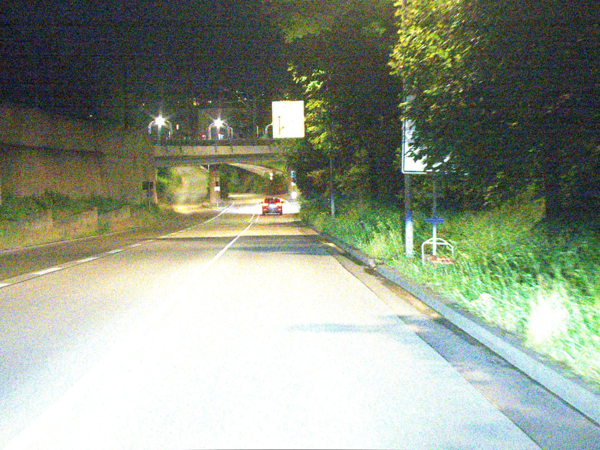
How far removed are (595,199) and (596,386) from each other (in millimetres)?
10158

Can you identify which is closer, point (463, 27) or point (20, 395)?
point (20, 395)

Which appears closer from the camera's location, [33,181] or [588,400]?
[588,400]

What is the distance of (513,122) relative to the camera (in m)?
17.7

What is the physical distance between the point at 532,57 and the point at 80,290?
8.81 m

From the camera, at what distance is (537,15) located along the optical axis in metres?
16.3

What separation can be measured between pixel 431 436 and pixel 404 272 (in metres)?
16.3

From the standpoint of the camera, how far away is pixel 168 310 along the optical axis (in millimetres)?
17985

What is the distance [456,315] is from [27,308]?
6.28 meters

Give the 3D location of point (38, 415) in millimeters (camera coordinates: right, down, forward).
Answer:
(-1869, 1354, 9170)

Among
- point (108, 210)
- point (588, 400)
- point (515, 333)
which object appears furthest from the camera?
point (108, 210)

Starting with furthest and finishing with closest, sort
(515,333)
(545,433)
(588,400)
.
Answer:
(515,333) → (588,400) → (545,433)

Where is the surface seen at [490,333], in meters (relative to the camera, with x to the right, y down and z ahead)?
(2.03, 1.15, 13.76)

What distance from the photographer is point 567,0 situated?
1846 cm

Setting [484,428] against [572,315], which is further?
[572,315]

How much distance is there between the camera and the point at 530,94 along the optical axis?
1557cm

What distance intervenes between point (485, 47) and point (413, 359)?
584 centimetres

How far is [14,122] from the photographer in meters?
58.9

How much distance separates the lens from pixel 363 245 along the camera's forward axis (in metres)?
38.9

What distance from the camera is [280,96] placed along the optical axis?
71.8 m

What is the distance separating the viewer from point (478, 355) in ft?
41.8

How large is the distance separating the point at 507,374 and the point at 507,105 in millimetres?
6713

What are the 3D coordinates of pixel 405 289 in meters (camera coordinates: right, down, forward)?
(1.83, 1.11, 22.17)
